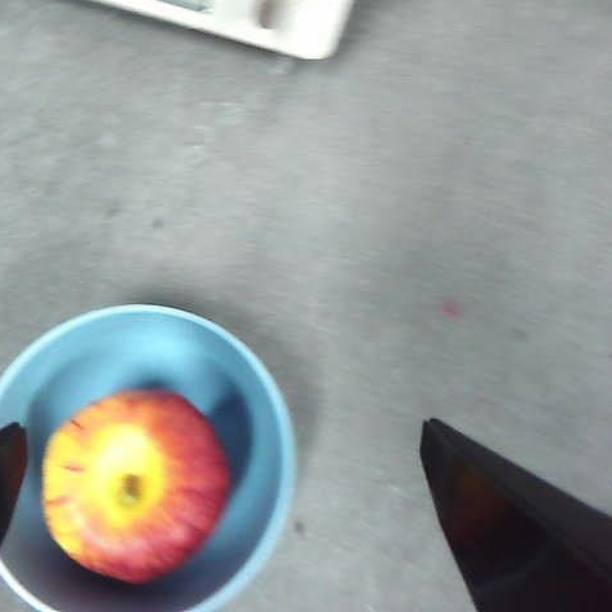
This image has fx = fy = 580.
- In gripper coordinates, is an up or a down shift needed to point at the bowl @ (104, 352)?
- down
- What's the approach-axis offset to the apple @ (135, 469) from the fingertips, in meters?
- 0.072m
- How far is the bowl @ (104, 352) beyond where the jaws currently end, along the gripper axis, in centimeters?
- 13.1cm
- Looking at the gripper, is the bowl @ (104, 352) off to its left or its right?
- left
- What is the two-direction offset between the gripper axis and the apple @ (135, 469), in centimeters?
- left: 3.4cm and down: 6.2cm
